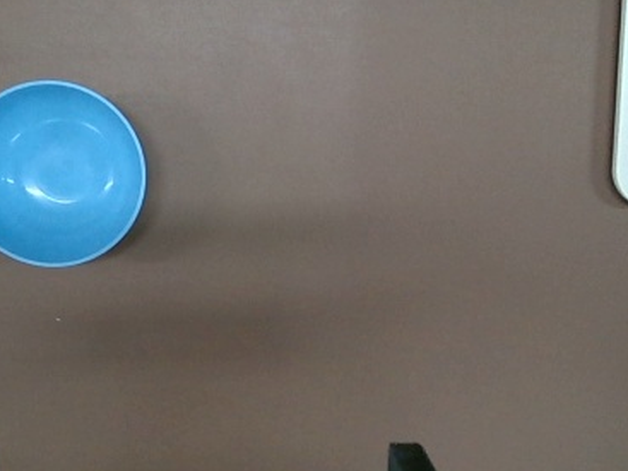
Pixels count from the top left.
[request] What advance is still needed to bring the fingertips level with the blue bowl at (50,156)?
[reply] Looks like 14.1 inches.
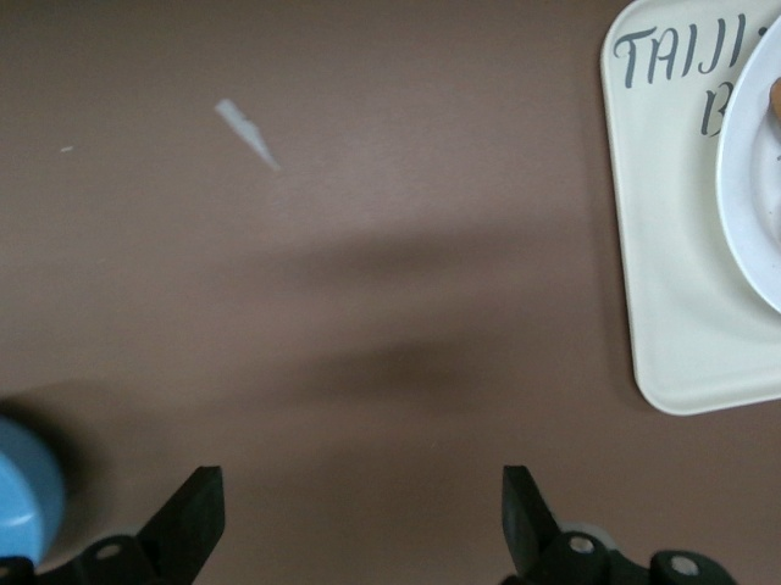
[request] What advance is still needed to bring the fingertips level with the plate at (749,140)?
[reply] Looks like 5.6 inches.
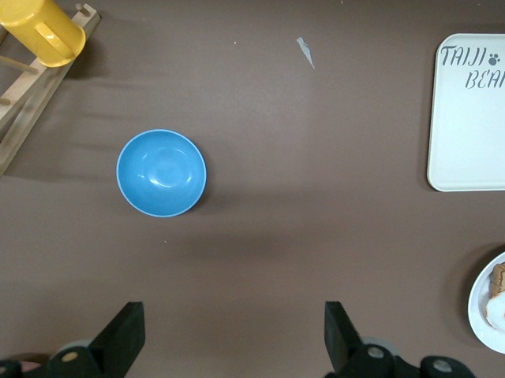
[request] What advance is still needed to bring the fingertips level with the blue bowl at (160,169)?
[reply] Looks like 13.6 inches.
